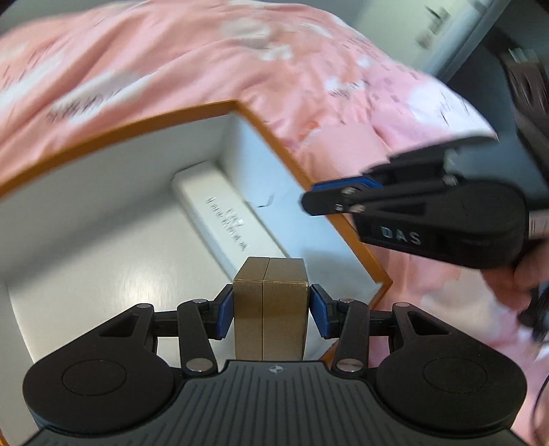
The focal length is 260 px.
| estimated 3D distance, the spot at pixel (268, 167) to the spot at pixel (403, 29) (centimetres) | 204 |
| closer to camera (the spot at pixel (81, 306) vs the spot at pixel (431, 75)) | spot at pixel (81, 306) |
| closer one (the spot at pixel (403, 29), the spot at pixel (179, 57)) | spot at pixel (179, 57) |
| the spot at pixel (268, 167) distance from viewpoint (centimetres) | 21 |
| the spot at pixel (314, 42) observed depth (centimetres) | 60 |
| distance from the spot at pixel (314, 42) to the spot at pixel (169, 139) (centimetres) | 66 |
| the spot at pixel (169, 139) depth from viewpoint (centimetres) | 19 |
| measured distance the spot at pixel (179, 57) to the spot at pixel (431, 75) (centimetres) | 185 |
